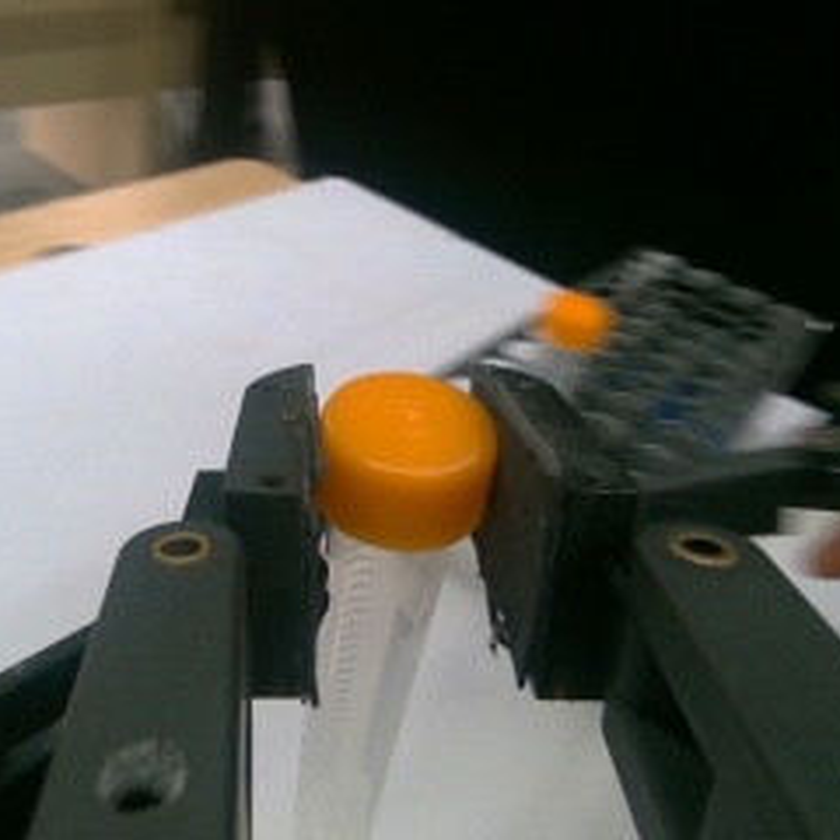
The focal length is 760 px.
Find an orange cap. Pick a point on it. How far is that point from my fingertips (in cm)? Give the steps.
Where the fingertips would meet: pixel (382, 434), depth ≈ 11.2 cm
Orange cap: pixel (404, 428), depth ≈ 9.5 cm
Ahead = object depth − fingertip depth = 9.5 − 11.2 = -1.7 cm
Right of the fingertips ≈ 0.1 cm
Down from the fingertips ≈ -0.1 cm
Straight-line distance = √(ahead² + right² + down²) = √((-1.7)² + 0.1² + (-0.1)²) = 1.7 cm
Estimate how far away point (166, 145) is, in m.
1.857
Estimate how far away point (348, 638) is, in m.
0.105
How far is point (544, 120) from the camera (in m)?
1.092
